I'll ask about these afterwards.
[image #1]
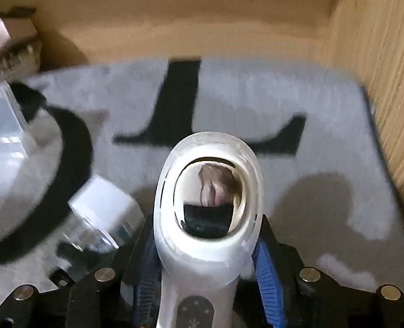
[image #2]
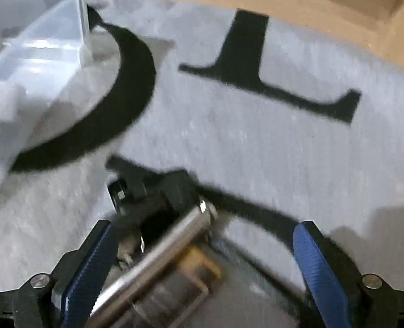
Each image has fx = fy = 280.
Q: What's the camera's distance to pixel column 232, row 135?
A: The range from the camera to pixel column 232, row 135 is 19.7 cm.
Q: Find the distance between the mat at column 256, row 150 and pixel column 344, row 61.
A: Between the mat at column 256, row 150 and pixel column 344, row 61, the distance is 16.7 cm.
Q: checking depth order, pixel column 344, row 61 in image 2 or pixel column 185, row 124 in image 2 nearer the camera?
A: From the camera's viewpoint, the closer of pixel column 344, row 61 in image 2 and pixel column 185, row 124 in image 2 is pixel column 185, row 124 in image 2.
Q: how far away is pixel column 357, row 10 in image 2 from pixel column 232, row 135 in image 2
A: The distance of pixel column 232, row 135 in image 2 from pixel column 357, row 10 in image 2 is about 29.0 cm.
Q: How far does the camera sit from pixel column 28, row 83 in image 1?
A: The distance between the lens and pixel column 28, row 83 in image 1 is 31.1 cm.
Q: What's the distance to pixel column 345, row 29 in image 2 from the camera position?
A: The distance from the camera to pixel column 345, row 29 in image 2 is 32.4 cm.
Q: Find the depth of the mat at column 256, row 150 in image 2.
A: Along the camera's viewing axis, the mat at column 256, row 150 in image 2 is 19.1 cm out.
